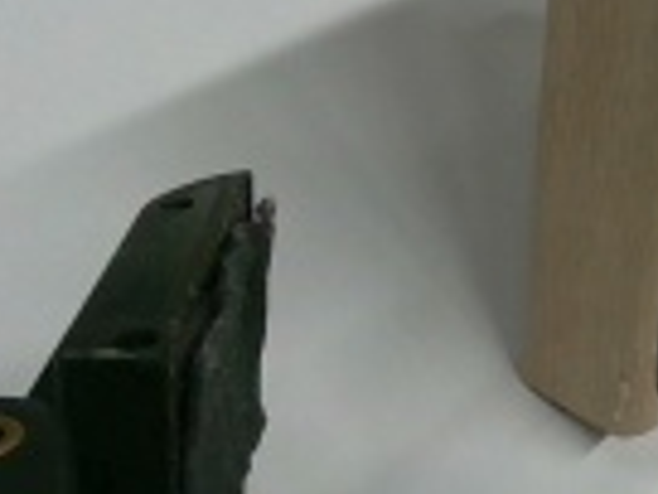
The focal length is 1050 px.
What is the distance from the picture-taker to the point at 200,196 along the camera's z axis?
4.00 inches

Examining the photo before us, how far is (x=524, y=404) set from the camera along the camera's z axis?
0.668 ft

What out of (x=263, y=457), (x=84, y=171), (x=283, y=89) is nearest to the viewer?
(x=263, y=457)

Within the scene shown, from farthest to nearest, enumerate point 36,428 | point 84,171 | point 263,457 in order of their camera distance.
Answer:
point 84,171 > point 263,457 > point 36,428

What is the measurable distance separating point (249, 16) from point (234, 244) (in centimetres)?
16.4

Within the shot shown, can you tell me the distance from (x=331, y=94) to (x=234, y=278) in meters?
0.154

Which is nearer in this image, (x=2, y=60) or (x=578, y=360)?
(x=578, y=360)

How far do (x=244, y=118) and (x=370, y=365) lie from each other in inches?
2.51

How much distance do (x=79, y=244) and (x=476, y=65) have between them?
110 millimetres

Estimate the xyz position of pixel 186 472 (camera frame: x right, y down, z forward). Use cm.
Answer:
(-1.0, 1.6, 7.8)

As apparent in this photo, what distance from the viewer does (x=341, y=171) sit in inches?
8.95

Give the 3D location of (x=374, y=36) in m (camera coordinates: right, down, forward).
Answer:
(0.011, -0.051, 0.255)

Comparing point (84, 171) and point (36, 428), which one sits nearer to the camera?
point (36, 428)

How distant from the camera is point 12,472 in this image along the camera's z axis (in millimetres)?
69

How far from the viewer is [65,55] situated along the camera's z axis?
22.9 centimetres

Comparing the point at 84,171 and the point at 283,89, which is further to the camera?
the point at 283,89

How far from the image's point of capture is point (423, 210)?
22.6cm

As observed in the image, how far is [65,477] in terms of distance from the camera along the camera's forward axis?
69 mm

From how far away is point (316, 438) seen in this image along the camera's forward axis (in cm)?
19.0

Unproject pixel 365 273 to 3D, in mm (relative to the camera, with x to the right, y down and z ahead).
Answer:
(7, 5, 213)

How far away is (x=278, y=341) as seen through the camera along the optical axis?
19.9cm

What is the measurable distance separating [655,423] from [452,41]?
0.110 m

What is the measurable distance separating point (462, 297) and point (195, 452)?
0.464 feet
